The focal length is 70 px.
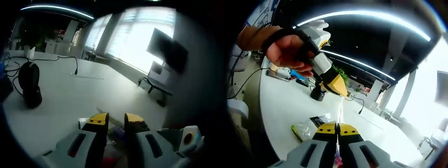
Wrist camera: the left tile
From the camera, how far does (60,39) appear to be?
3175 mm

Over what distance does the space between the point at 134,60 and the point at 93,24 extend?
380.6cm

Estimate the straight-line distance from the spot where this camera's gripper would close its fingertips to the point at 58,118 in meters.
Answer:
0.197

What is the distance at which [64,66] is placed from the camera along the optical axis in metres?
0.588

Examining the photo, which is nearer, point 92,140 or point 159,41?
point 92,140

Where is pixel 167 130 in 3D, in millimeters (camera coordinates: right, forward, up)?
(138, 120, -125)

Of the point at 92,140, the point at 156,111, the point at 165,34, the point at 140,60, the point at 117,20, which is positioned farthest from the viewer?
the point at 117,20

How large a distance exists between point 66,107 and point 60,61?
0.711 meters

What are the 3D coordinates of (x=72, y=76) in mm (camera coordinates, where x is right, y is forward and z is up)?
(-302, 469, 34)

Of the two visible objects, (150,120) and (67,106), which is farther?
(150,120)

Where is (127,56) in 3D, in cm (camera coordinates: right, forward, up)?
(31.7, 164.7, 58.6)

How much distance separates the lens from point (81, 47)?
3.913 meters

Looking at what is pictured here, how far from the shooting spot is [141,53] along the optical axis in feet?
4.571

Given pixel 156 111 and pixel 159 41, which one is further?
pixel 159 41

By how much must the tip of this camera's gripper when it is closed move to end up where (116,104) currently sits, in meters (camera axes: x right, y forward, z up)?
(0.015, 0.254, -0.073)

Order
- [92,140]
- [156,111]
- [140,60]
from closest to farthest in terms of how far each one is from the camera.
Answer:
[92,140] < [156,111] < [140,60]

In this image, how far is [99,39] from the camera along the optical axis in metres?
2.494

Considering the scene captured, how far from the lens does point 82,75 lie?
0.558m

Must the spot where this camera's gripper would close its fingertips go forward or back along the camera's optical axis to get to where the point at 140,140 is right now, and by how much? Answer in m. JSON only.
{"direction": "back", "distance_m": 0.077}

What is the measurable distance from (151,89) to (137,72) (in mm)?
564

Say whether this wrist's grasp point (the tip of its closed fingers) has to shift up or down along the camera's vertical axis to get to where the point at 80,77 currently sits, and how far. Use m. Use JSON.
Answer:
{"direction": "up", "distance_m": 0.081}

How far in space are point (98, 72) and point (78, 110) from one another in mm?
592

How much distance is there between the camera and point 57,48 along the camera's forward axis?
790 millimetres

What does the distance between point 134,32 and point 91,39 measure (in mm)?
2391

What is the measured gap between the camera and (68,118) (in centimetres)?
18.9

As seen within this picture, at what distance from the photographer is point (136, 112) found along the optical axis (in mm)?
374

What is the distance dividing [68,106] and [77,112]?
4.7 cm
